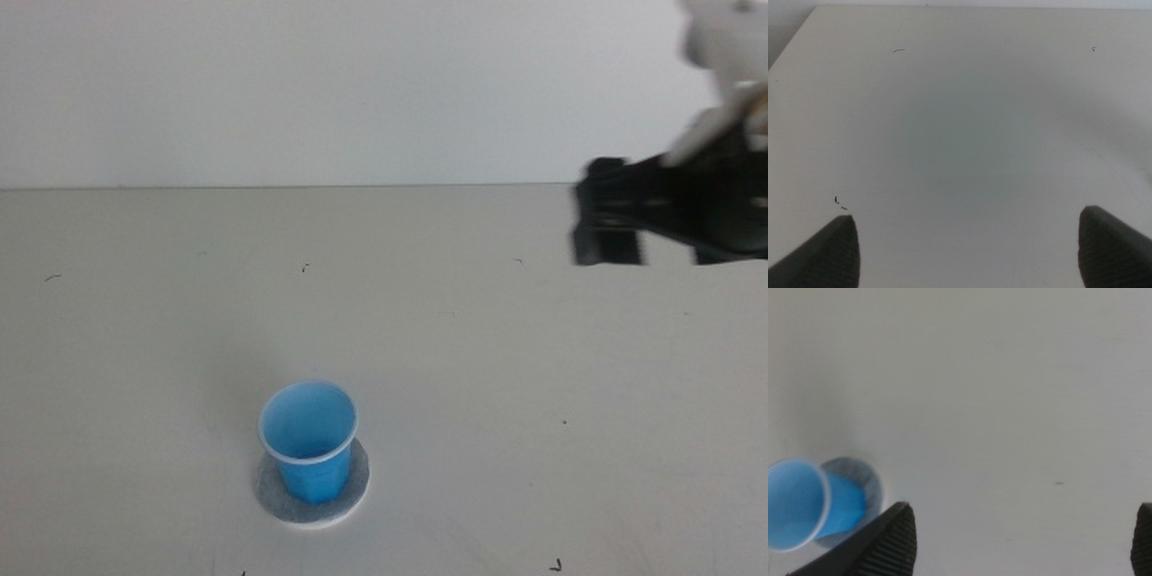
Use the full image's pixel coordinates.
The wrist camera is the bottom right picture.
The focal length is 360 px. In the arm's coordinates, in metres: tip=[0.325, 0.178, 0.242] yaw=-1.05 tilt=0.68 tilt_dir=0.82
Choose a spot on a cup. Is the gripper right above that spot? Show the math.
Cup: pixel (796, 505)
Where the gripper would land: (1069, 536)
Offset right in the picture ≈ -0.228 m
Offset up in the picture ≈ 0.022 m
Picture right, in the arm's axes = (cos(yaw), sin(yaw)) = (cos(-1.05), sin(-1.05)) = (0.498, -0.867)
Picture up, in the arm's axes = (-sin(yaw), cos(yaw)) = (0.867, 0.498)
Move = offset right × picture right + offset up × picture up = -0.228 × (0.498, -0.867) + 0.022 × (0.867, 0.498) = (-0.094, 0.209) m
New position = tip + move = (0.325, 0.178) + (-0.094, 0.209) = (0.231, 0.387) m
Distance to move = √((-0.094)² + 0.209²) = 0.229 m
Lined up (within 0.02 m)? 0.229 ≥ 0.02, so no
